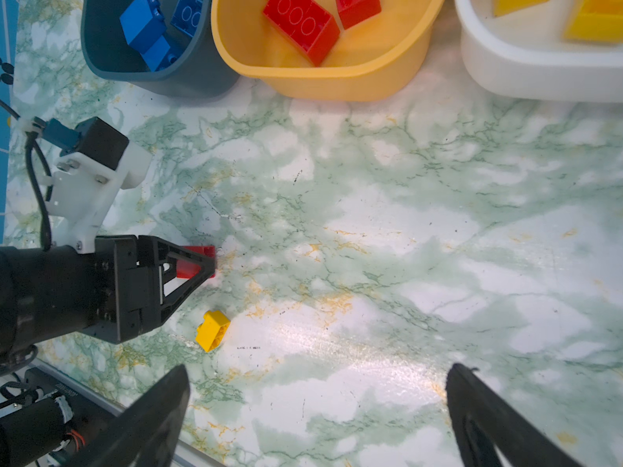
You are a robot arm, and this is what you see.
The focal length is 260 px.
Relative to the jaws, the side-to-side position of the white container at pixel 519,59 is 3.9 in to the right.
For the fingers to line up with the yellow brick at pixel 210,332, the hand should shift 4.0 in to the left.
From the hand camera's perspective, the white container at pixel 519,59 is offset from the gripper centerline by 3.9 in up.
To line the gripper up with the orange-yellow container at pixel 372,62 in its own frame, it must move 3.9 in up.
